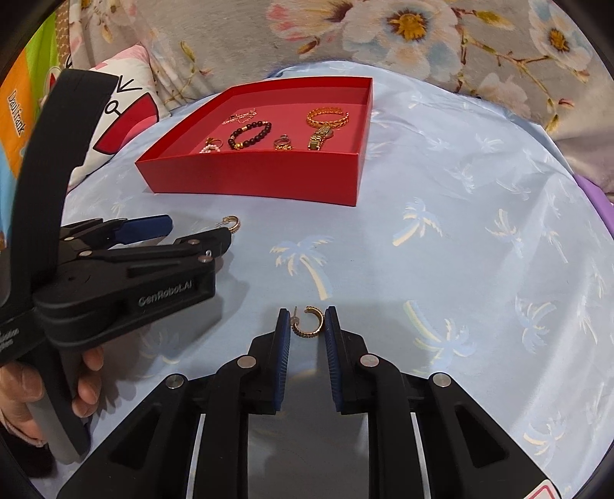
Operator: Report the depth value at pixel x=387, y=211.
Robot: 178 mm
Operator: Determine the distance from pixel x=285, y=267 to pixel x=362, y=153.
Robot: 107 mm
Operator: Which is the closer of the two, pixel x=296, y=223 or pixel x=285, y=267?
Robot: pixel x=285, y=267
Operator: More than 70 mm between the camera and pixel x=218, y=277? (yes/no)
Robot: yes
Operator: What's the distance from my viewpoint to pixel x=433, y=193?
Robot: 189 mm
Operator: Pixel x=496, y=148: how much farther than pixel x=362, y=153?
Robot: 50 mm
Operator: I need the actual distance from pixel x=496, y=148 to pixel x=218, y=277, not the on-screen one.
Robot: 362 mm
